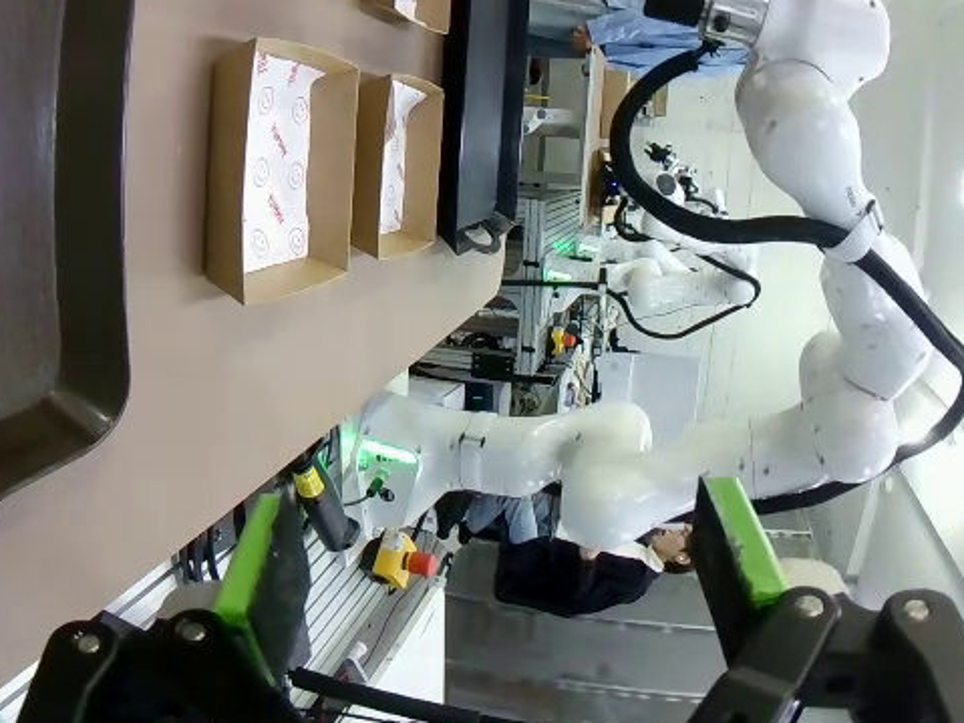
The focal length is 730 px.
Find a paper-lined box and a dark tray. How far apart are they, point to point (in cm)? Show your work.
Paper-lined box: pixel (282, 115), depth ~ 43.9 cm
Dark tray: pixel (488, 156), depth ~ 91.2 cm
Offset in the image plane ~ 11.7 cm
Depth offset = 91.2 - 43.9 = 47.3 cm
Distance = sqrt(offset in the image plane**2 + depth offset**2) = sqrt(11.7**2 + 47.3**2) = 48.7 cm
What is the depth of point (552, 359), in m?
2.849
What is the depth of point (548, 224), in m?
2.715
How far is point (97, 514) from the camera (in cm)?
29.2
